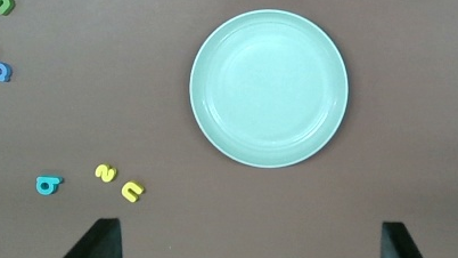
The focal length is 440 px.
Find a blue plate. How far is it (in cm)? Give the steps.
Pixel: (270, 74)
Opposite edges: (190, 89), (348, 89)
Size in pixels = 348 - 190 = 158 px
Real size ≈ 19.9 cm
Distance = focal length * real size / size in pixels = 440 * 19.9 / 158 = 55.4 cm
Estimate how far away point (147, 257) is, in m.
0.600
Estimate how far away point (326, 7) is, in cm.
56.9
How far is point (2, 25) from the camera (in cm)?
59.2
